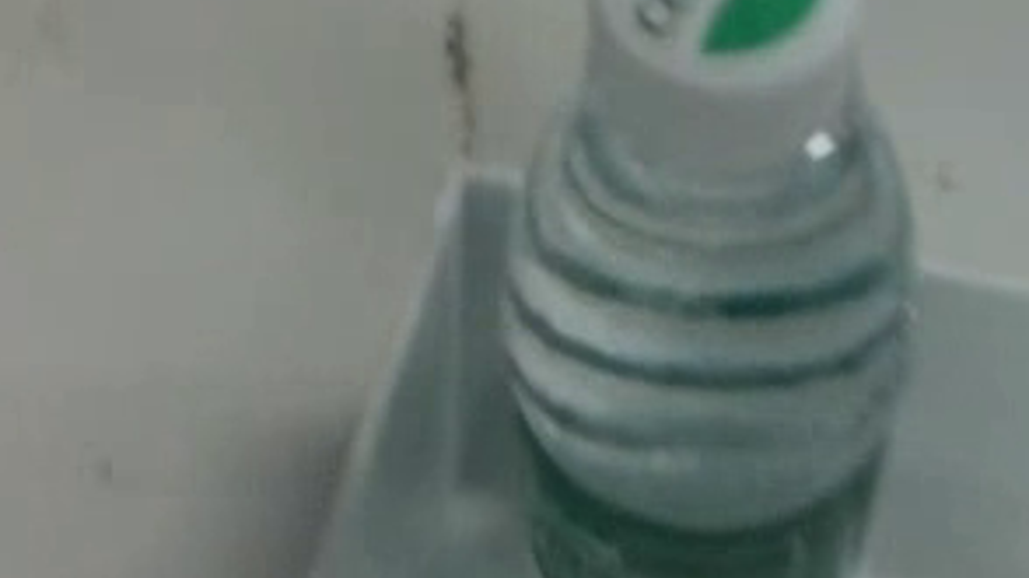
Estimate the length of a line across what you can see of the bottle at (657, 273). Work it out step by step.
Real span ~ 5.6 cm
Opposite edges: (509, 273), (911, 273)
Span in pixels = 911 - 509 = 402 px
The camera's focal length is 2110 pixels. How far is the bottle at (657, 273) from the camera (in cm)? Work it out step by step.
Depth = focal length * real span / span in pixels = 2110 * 5.6 / 402 = 29.4 cm
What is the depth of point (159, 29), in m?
0.473
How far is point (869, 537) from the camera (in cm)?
40.9
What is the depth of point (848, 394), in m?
0.304
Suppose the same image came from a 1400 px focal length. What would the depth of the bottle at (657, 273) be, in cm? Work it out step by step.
Depth = focal length * real span / span in pixels = 1400 * 5.6 / 402 = 19.5 cm
